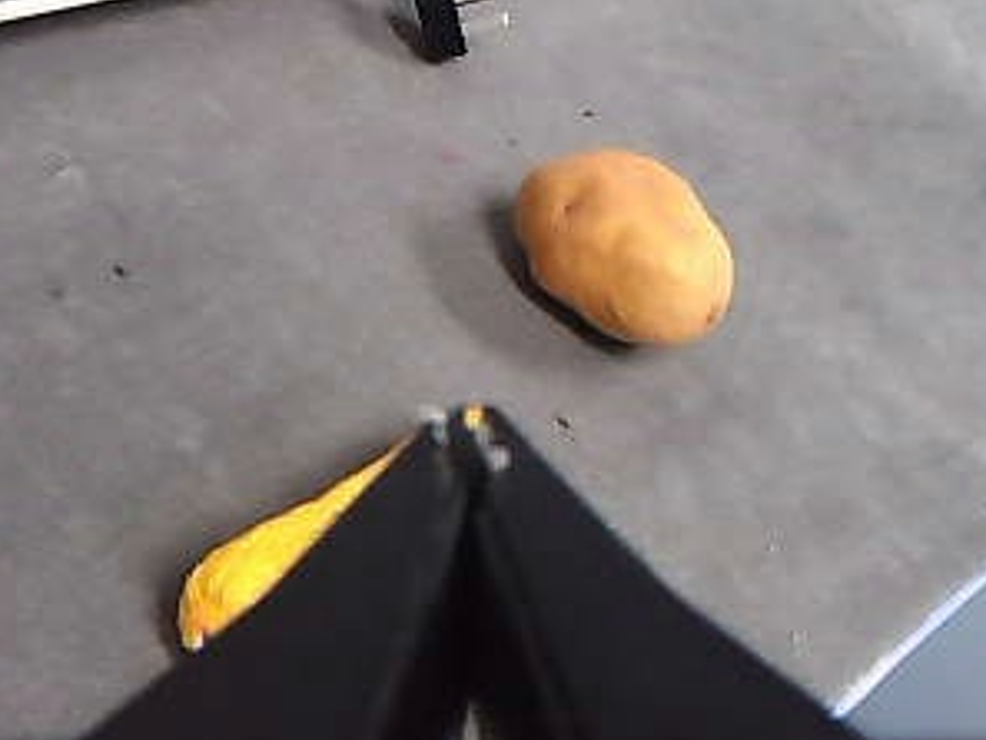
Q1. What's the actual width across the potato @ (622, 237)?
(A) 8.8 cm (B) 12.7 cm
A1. (A)

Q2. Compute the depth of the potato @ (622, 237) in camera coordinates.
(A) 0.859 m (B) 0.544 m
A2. (B)

